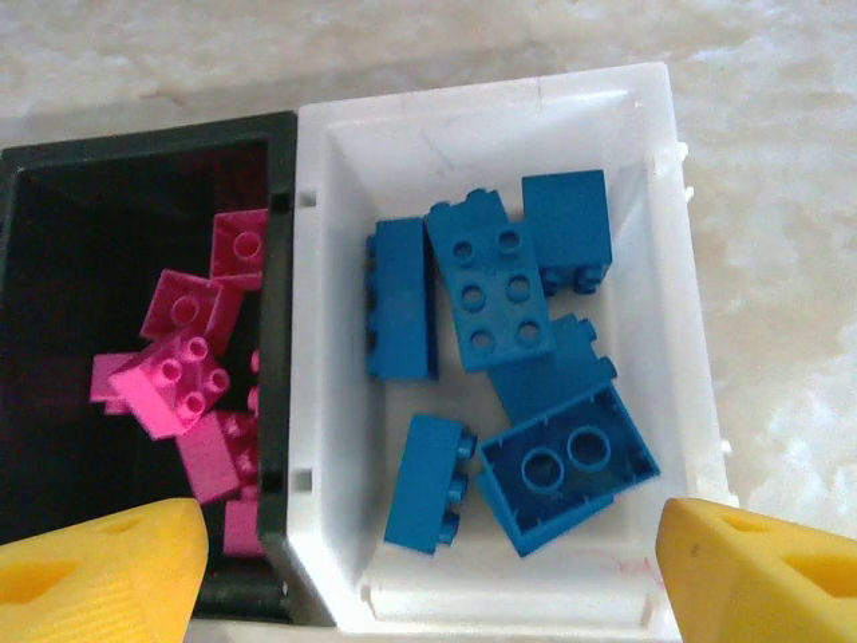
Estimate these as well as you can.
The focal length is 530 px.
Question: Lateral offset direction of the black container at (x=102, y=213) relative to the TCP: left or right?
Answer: left

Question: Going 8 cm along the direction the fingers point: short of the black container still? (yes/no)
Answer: yes

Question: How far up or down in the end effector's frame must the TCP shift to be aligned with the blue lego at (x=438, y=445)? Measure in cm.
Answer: 5.0 down

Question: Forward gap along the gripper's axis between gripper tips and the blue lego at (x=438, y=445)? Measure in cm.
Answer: 8.6

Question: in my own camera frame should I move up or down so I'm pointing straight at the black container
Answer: up

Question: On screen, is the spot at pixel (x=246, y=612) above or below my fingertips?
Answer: below

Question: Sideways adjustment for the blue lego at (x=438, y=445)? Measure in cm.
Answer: 0.3 right

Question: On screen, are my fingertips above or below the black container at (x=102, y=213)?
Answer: below

